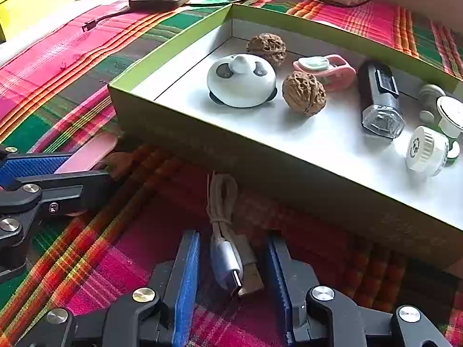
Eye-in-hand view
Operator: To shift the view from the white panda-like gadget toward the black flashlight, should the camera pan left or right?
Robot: right
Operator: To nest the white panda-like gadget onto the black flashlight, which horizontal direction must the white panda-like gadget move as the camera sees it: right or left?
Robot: right
